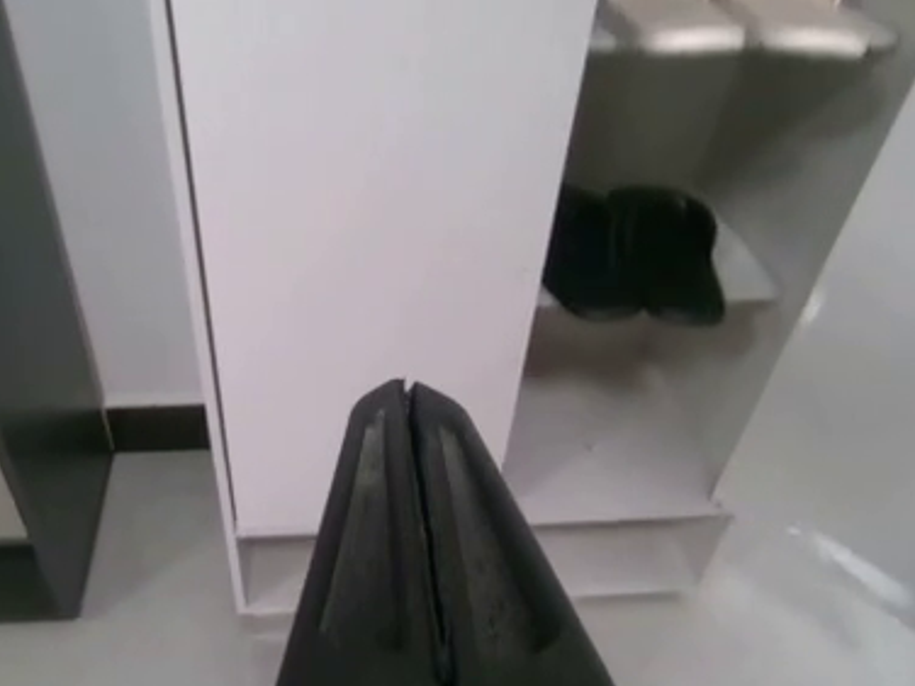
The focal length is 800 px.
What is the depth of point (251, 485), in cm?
66.4
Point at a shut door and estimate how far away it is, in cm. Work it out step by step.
Location: (371, 239)
Opposite edges: (200, 267), (541, 267)
Apparent size = 541 - 200 = 341 px
Physical size ≈ 22.9 cm
Depth = focal length * physical size / apparent size = 800 * 22.9 / 341 = 53.7 cm
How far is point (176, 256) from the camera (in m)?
0.798
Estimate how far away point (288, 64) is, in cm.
44.4
